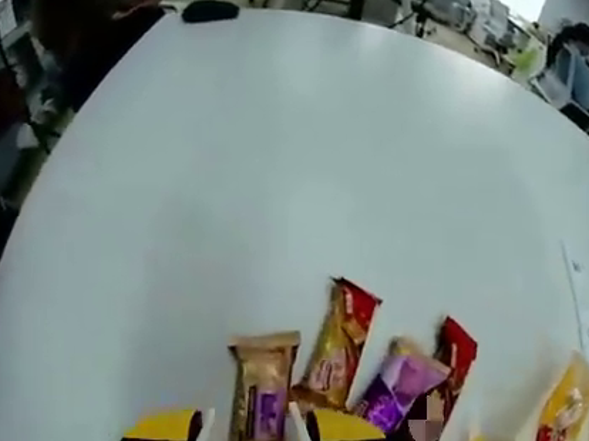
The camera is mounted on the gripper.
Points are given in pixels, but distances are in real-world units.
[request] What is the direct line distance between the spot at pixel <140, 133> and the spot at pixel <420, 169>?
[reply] About 26.0 centimeters, straight-line.
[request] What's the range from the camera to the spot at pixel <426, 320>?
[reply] Depth: 18.4 centimeters.
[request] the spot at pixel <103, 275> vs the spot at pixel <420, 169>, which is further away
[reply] That's the spot at pixel <420, 169>.
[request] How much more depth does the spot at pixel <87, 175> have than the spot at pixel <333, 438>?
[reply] Depth difference is 14.1 centimeters.
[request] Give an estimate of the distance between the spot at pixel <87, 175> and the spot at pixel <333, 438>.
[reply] Approximately 26.2 centimeters.
